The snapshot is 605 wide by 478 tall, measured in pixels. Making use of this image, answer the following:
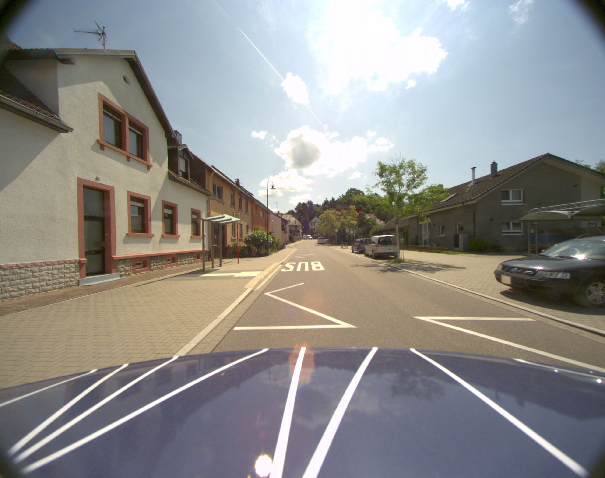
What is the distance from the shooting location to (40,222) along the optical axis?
596 cm

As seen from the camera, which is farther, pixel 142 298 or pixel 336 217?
pixel 336 217

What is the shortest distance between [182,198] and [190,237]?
2.40 meters

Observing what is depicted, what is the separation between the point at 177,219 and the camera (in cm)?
1250

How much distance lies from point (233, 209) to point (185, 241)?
8552 mm

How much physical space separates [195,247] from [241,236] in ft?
30.9

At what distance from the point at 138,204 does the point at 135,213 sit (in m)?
0.65

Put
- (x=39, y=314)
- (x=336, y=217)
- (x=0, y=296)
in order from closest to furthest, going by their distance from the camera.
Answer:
(x=39, y=314) → (x=0, y=296) → (x=336, y=217)

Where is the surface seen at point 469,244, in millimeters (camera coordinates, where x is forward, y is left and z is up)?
(19249, -14977, -264)

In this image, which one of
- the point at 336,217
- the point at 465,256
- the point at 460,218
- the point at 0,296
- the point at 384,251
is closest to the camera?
the point at 0,296

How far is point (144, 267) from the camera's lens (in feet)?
31.6

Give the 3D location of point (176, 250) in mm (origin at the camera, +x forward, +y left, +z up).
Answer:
(11828, 7110, -487)

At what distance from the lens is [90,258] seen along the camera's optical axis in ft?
24.4

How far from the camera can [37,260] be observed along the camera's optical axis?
5.88m

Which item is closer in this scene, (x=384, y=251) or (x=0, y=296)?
(x=0, y=296)

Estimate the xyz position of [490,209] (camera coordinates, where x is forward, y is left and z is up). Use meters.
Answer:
(18.57, -16.37, 2.82)

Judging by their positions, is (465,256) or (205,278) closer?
(205,278)

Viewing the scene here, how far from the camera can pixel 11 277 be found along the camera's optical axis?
5343 mm

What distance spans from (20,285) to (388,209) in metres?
15.1

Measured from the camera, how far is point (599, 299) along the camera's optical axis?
428 centimetres

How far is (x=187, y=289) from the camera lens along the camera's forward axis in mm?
6980

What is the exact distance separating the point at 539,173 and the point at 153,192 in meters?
29.4

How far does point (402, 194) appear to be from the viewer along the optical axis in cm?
1379
